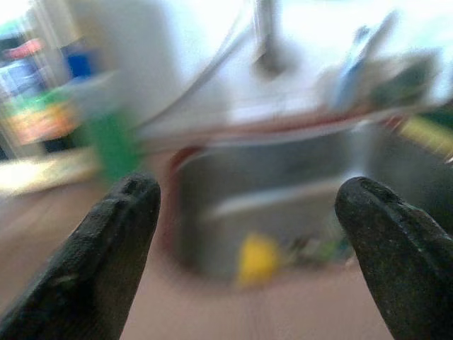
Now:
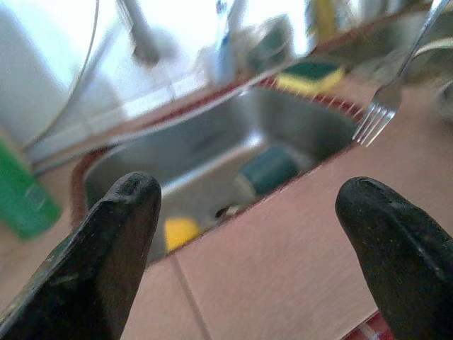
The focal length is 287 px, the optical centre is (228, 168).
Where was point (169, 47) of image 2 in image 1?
[292, 63]
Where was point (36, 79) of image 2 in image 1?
[163, 68]
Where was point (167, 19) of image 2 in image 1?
[299, 35]
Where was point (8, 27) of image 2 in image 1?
[158, 18]
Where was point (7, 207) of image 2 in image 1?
[112, 179]
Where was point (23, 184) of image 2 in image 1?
[130, 162]
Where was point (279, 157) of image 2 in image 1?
hidden
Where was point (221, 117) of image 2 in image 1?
[325, 146]
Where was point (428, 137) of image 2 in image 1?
out of view
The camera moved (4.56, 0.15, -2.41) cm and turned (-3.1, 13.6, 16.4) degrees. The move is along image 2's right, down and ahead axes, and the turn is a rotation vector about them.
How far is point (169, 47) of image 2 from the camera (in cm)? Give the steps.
Match in image 1: (292, 63)
Lens distortion: small
With the camera's turn undone = (292, 63) rotated by (3.1, -13.6, -16.4) degrees = (190, 42)
Parallax in x = 190 − 169 = 21 px
Pixels from centre = 190 − 228 = -38 px
Depth = (focal length × move right − pixels from centre × move ahead) / parallax = (287 × 4.56 − (-38) × (-2.41)) / 21 = (1308.72 − 91.58) / 21 = 1217.14 / 21 = 58.0 cm
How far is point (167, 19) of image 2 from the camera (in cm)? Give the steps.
Match in image 1: (299, 35)
Lens distortion: small
With the camera's turn undone = (299, 35) rotated by (3.1, -13.6, -16.4) degrees = (189, 13)
Parallax in x = 189 − 167 = 22 px
Pixels from centre = 189 − 228 = -39 px
Depth = (focal length × move right − pixels from centre × move ahead) / parallax = (287 × 4.56 − (-39) × (-2.41)) / 22 = (1308.72 − 93.99) / 22 = 1214.73 / 22 = 55.2 cm
